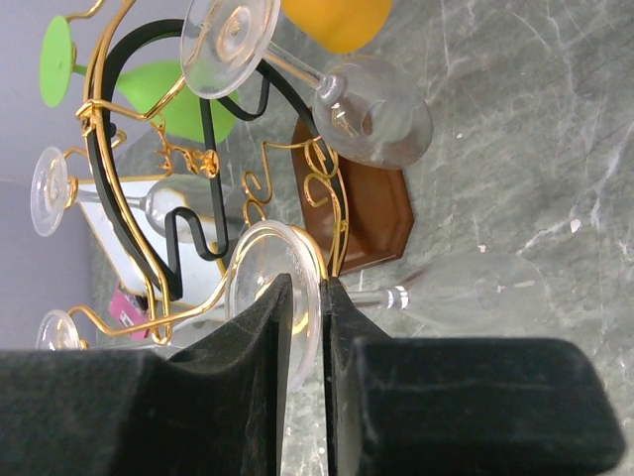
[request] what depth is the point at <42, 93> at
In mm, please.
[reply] around 344 mm
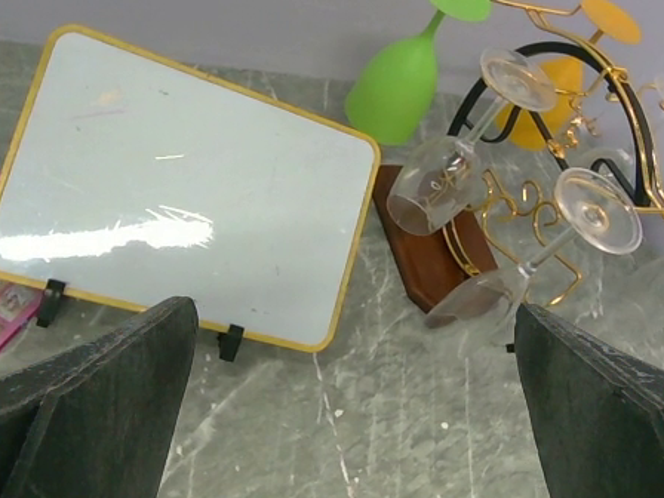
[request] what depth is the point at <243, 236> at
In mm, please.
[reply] around 516 mm
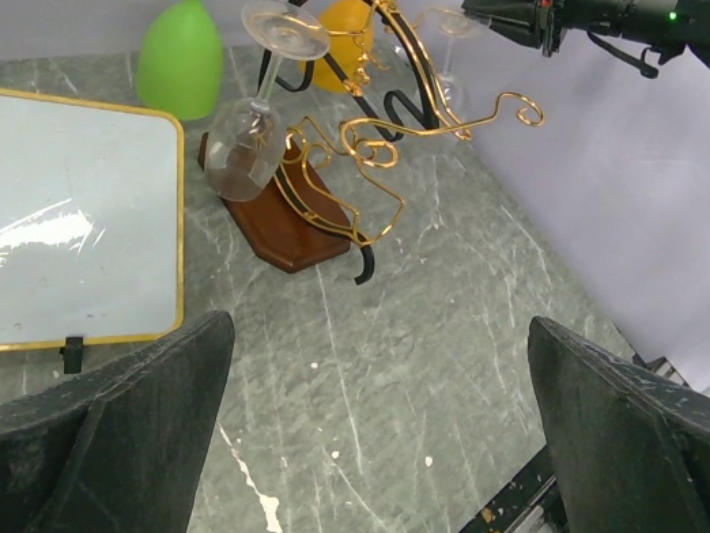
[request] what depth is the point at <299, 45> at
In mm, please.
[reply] around 402 mm
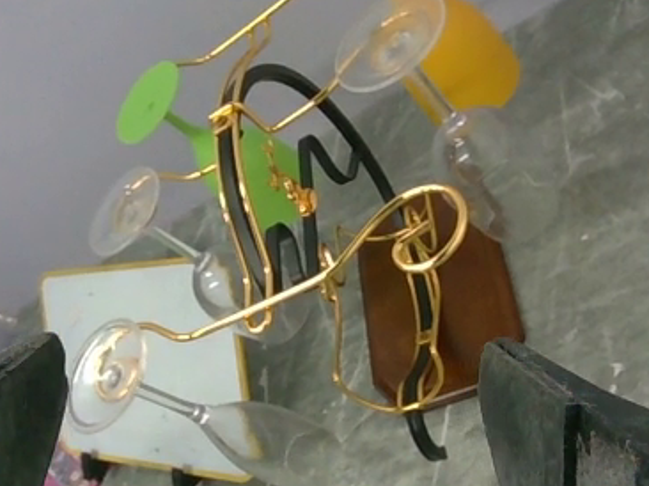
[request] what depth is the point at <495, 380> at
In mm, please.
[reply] around 141 mm
